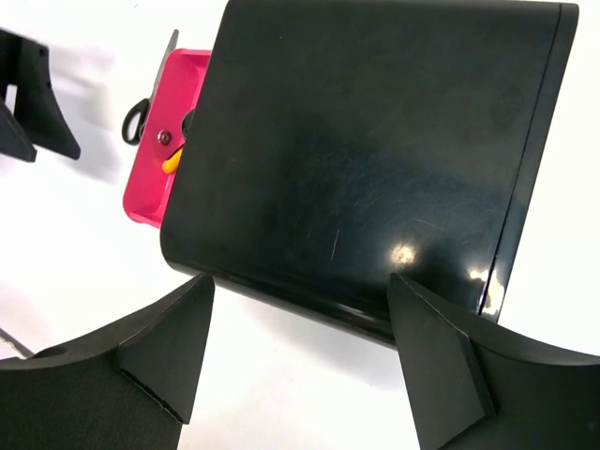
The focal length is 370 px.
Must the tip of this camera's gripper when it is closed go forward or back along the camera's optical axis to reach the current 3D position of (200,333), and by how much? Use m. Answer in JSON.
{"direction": "back", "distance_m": 0.020}

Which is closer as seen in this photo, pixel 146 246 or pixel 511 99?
pixel 511 99

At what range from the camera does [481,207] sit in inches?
6.46

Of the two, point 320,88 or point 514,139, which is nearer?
point 514,139

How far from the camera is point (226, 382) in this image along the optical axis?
393mm

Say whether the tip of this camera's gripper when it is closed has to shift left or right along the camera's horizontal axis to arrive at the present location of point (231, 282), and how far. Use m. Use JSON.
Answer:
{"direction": "left", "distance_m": 0.040}

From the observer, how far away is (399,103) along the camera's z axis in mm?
181

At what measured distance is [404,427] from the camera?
0.33m

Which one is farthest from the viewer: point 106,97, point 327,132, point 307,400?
point 106,97

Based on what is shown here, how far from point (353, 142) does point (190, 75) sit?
23.9 centimetres

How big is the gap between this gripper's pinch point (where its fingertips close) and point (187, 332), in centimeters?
4.9

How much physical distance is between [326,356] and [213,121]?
0.807ft

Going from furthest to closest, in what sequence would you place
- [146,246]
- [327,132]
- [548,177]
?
[146,246], [548,177], [327,132]

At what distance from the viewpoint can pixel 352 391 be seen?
0.35 meters

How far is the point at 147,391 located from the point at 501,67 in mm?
188

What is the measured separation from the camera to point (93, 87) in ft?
1.63

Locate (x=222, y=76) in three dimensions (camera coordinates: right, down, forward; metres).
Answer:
(-0.050, -0.091, 0.218)

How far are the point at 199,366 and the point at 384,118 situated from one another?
0.14 meters

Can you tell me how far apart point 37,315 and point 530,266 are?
0.57 m

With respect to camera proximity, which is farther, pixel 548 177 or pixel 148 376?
pixel 548 177

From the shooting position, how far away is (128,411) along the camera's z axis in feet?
0.25

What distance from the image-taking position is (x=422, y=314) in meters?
0.11

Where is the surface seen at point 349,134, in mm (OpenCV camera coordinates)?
(22, -48, 187)

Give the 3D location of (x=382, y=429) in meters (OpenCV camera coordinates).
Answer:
(0.069, 0.183, 0.334)

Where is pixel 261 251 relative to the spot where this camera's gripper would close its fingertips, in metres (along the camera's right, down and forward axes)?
(-0.022, -0.010, 0.049)

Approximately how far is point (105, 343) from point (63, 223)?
0.49 metres

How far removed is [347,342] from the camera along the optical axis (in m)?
0.35
